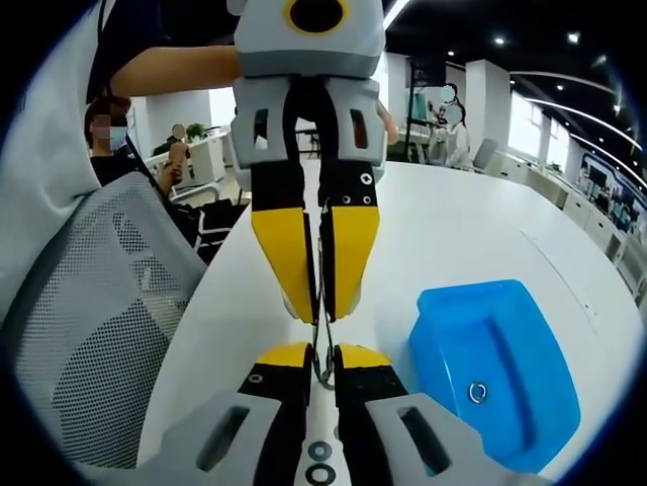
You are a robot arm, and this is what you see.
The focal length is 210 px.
So how far away from us is the surface at column 364, row 137 in this picture?
3.7 in.
So how far away from us is the surface at column 262, row 71 in this picture?
3.3 in.
So how far away from us is the surface at column 469, row 92 in this picture?
101.8 in.
So how far away from us is the surface at column 481, row 157 in this picture?
70.2 in.
So how far away from us is the surface at column 302, row 291 in this picture?
3.2 in.
